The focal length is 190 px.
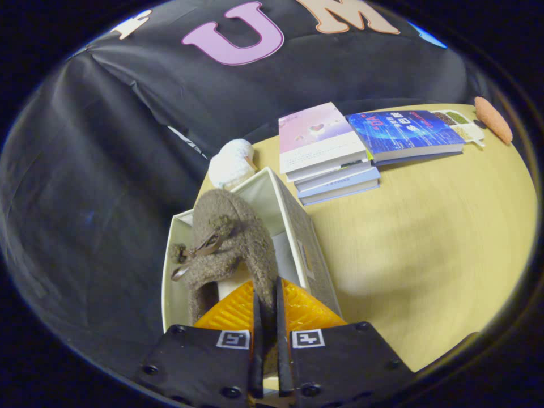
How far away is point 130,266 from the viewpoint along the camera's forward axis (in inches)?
18.60

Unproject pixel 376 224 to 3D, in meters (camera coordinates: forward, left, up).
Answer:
(0.288, -0.183, -0.039)

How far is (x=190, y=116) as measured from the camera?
26.14 inches

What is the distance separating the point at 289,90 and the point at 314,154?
464mm

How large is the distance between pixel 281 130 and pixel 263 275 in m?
0.40

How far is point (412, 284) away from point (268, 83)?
772 millimetres

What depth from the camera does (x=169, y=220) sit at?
2.213 ft

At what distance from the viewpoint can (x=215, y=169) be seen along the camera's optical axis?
484 mm

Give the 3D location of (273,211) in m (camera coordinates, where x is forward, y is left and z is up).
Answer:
(0.294, -0.002, -0.013)

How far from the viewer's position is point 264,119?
2.277 feet

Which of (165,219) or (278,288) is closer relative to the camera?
(278,288)

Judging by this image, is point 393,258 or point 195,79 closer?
point 393,258

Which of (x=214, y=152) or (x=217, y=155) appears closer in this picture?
(x=217, y=155)

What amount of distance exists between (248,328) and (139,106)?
0.92 m

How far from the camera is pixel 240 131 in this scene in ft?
2.44

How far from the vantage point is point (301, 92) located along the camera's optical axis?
57.5 centimetres

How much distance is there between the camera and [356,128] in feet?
1.13

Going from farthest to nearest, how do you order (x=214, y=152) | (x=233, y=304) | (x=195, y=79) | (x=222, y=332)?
1. (x=214, y=152)
2. (x=195, y=79)
3. (x=233, y=304)
4. (x=222, y=332)

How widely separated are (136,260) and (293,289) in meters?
0.65

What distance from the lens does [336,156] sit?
0.951 ft

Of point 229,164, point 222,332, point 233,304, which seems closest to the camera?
point 222,332

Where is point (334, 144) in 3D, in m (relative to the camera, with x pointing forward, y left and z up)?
(0.308, -0.112, 0.124)

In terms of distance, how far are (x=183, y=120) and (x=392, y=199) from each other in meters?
0.83
